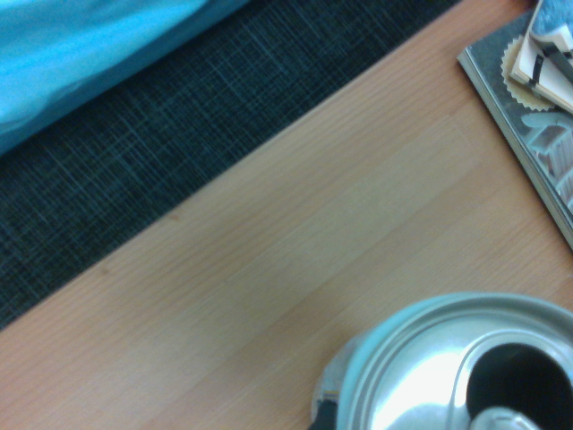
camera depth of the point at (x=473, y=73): 0.27 meters
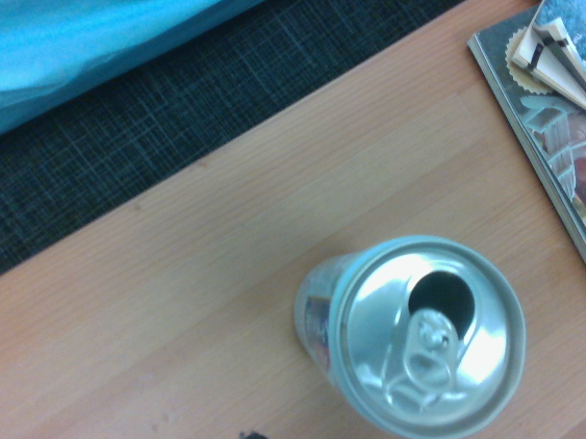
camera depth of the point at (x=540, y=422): 0.34 meters
